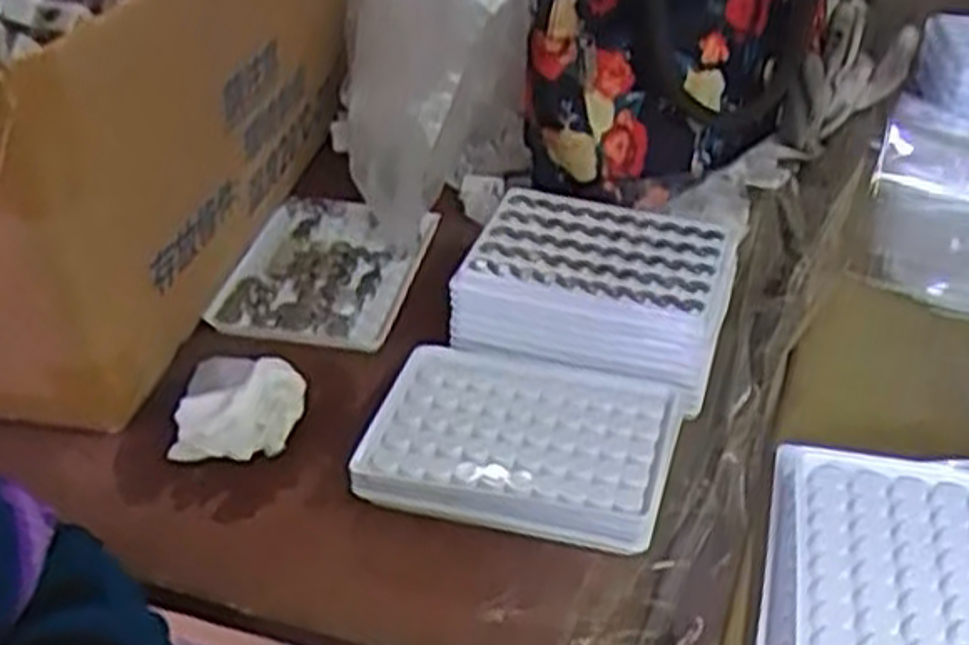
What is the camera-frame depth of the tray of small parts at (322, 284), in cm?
60.5
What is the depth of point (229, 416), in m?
0.494
